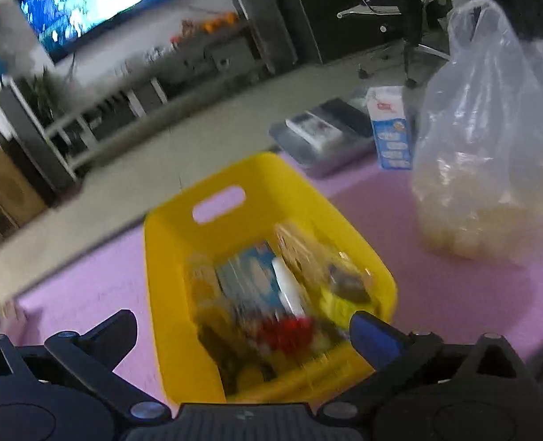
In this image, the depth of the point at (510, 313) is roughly 26.4cm.
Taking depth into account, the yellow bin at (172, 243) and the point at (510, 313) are 42.2cm apart.
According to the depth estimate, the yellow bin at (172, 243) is 43.0cm from the camera.
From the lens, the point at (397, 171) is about 48.4cm away.
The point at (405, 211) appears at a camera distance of 42.0cm.
